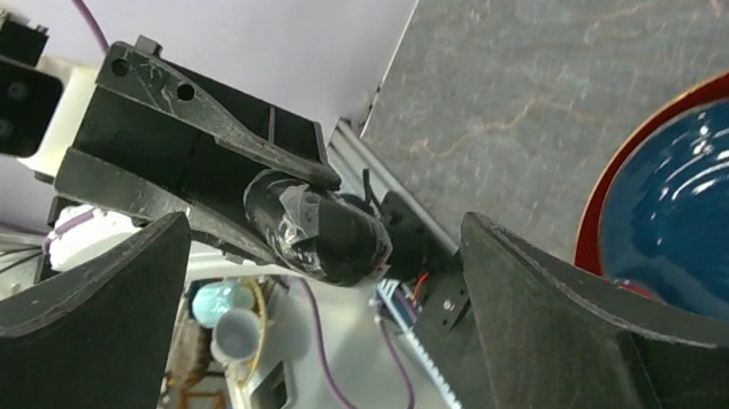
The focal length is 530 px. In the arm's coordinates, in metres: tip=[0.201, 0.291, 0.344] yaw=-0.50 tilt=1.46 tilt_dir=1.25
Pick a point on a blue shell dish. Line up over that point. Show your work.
Blue shell dish: pixel (681, 221)
Going straight down, the gripper lands at: (351, 226)
Error right in the image: about -0.041 m, after correcting for the viewing angle (in raw pixels, the point is right of the landing spot)
Error up in the image: about 0.067 m
Image right, in the arm's axes = (cos(yaw), sin(yaw)) = (cos(-0.50), sin(-0.50)) = (0.878, -0.479)
Image up, in the arm's axes = (-sin(yaw), cos(yaw)) = (0.479, 0.878)
Move = error right * image right + error up * image up = -0.041 * (0.878, -0.479) + 0.067 * (0.479, 0.878) = (-0.004, 0.078) m
New position = tip + move = (0.201, 0.291) + (-0.004, 0.078) = (0.197, 0.369) m
Distance to move = sqrt((-0.004)^2 + 0.078^2) = 0.078 m
Lined up before moving (within 0.02 m)? 0.078 >= 0.02, so no
